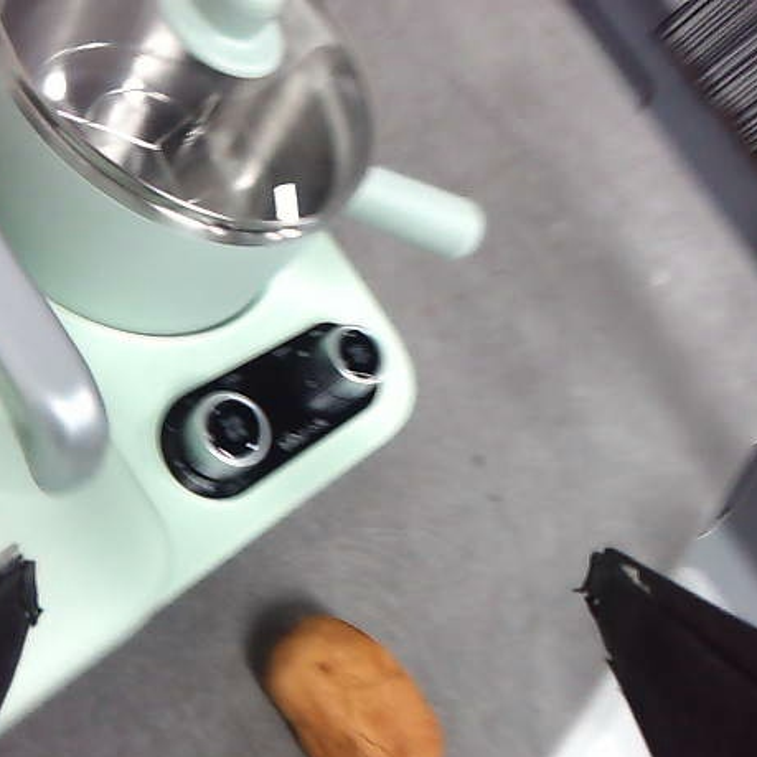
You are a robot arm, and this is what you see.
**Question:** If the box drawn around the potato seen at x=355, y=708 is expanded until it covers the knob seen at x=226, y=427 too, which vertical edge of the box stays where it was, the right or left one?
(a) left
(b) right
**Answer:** (b) right

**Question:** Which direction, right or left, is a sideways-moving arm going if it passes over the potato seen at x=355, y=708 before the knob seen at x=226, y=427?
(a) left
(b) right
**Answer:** (a) left

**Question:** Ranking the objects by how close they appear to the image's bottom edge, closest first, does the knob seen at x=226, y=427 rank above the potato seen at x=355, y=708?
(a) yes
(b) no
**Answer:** (b) no

